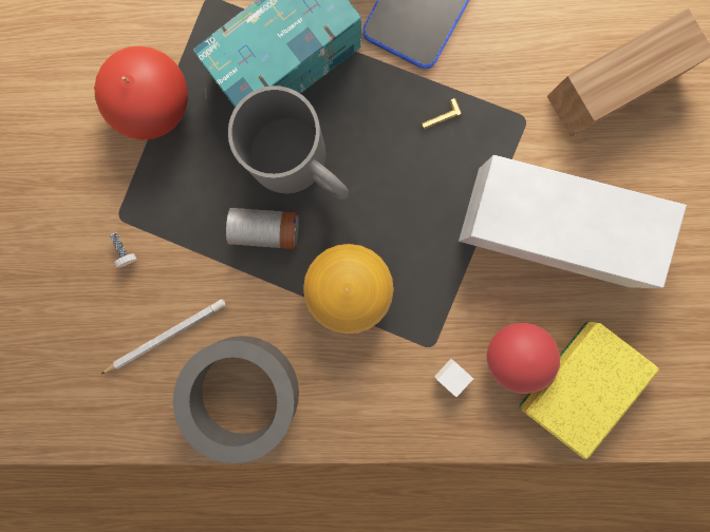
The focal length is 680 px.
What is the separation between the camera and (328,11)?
0.56 meters

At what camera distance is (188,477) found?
1300mm

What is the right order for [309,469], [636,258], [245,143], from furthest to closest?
[309,469] → [245,143] → [636,258]

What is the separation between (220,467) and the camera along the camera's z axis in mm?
1300

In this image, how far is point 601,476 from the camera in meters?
1.30

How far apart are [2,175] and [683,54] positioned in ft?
1.99

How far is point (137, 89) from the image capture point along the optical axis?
1.827ft

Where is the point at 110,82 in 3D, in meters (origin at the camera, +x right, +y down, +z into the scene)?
(-0.205, -0.154, 0.558)

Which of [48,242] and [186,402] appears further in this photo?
[48,242]

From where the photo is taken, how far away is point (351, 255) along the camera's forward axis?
22.26 inches

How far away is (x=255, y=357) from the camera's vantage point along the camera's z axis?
57.8 cm

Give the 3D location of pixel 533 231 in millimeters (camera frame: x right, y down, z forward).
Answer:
(142, -27, 558)

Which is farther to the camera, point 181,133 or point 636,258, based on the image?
point 181,133

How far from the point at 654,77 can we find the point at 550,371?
0.823ft

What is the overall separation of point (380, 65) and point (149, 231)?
0.26 metres

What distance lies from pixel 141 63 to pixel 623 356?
1.561 ft

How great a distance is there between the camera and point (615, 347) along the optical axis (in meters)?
0.59
